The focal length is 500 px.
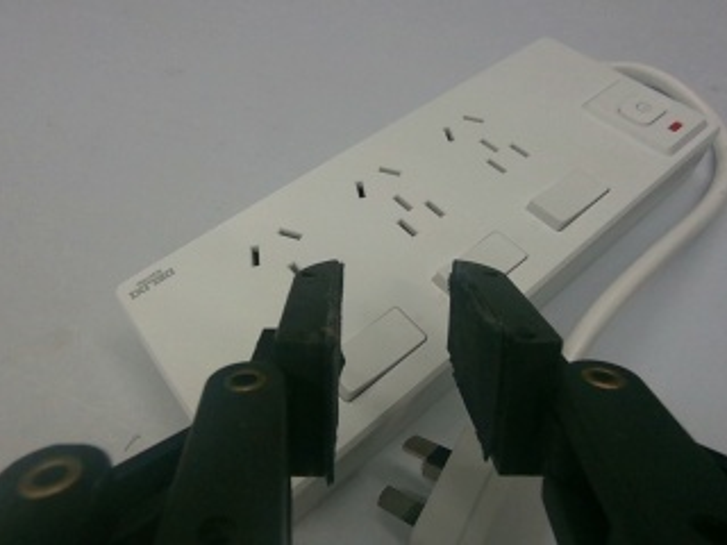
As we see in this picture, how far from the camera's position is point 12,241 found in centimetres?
19.4

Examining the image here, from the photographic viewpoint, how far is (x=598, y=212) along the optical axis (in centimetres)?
16.7

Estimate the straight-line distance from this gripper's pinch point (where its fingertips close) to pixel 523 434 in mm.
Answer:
46

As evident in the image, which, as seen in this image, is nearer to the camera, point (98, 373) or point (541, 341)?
point (541, 341)

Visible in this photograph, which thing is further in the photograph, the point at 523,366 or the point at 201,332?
the point at 201,332

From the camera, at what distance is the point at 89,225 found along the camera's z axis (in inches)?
7.82

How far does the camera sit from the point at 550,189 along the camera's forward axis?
0.171m

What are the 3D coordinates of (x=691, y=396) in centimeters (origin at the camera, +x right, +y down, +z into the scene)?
(10.4, 3.9, 15.7)

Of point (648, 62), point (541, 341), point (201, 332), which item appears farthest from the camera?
point (648, 62)

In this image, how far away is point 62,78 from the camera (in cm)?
25.8

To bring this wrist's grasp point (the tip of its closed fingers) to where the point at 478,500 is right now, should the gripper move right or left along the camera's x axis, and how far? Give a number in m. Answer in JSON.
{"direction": "right", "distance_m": 0.018}

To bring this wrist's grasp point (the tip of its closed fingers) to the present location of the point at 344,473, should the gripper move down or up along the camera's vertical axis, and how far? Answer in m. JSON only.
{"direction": "down", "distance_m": 0.050}

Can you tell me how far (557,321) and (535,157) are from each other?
6.0 centimetres

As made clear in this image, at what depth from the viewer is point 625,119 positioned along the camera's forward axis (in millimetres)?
191

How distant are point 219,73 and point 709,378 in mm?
253

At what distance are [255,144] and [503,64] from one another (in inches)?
4.54

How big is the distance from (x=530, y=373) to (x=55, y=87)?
0.282 meters

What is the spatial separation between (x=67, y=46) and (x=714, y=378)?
34.6 cm

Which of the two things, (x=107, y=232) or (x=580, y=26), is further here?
(x=580, y=26)

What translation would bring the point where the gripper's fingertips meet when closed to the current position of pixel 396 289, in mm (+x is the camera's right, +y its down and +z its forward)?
(3, -1, 37)

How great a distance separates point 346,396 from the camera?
0.132m

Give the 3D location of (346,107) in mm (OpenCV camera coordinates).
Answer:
(-8, -80, 240)

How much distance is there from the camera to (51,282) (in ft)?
0.600

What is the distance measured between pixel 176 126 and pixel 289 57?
0.075 meters

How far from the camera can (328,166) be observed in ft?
0.593

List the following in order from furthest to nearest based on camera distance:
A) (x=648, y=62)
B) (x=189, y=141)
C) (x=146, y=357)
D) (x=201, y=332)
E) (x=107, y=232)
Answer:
1. (x=648, y=62)
2. (x=189, y=141)
3. (x=107, y=232)
4. (x=146, y=357)
5. (x=201, y=332)

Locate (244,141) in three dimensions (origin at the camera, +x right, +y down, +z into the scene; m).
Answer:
(-0.055, -0.060, 0.227)
